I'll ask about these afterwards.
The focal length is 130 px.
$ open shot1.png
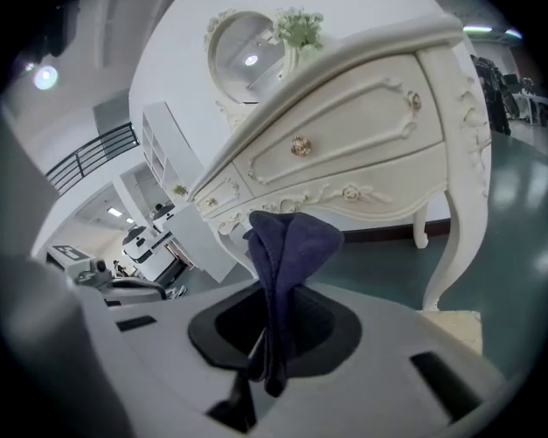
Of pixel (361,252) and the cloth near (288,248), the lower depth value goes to the cloth near (288,248).
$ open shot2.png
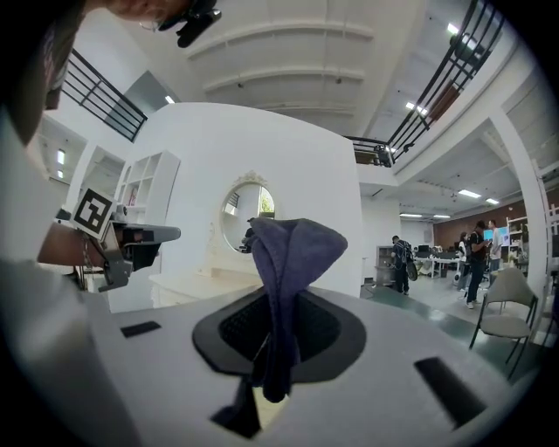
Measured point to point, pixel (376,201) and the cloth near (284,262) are 4910 millimetres apart.
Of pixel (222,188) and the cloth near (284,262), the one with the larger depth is pixel (222,188).
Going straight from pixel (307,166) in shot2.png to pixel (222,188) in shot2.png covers 781 millimetres.
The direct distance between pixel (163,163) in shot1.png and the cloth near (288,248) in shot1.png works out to 1719 millimetres.
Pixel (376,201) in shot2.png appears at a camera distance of 3809 millimetres.
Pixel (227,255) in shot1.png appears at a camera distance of 1285 millimetres.
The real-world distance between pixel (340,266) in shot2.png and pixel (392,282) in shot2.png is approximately 3842 millimetres.
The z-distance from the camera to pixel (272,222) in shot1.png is 112 millimetres.
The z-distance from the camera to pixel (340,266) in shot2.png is 897 millimetres.
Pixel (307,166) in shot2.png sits 1061 millimetres from the camera.
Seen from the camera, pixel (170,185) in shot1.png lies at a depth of 1551 millimetres.
